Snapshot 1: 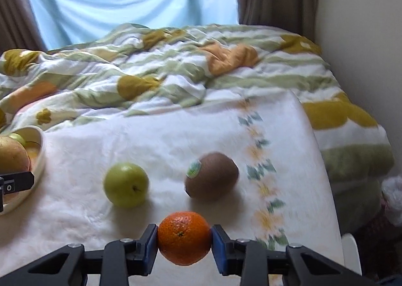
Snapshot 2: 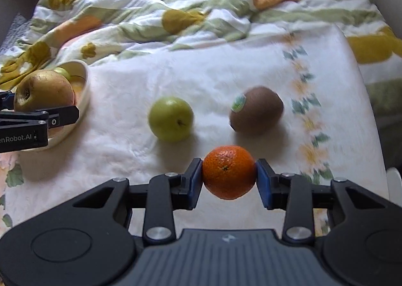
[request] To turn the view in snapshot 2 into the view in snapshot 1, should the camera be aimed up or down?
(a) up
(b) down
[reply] a
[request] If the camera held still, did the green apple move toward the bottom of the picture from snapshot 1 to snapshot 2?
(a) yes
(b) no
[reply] b
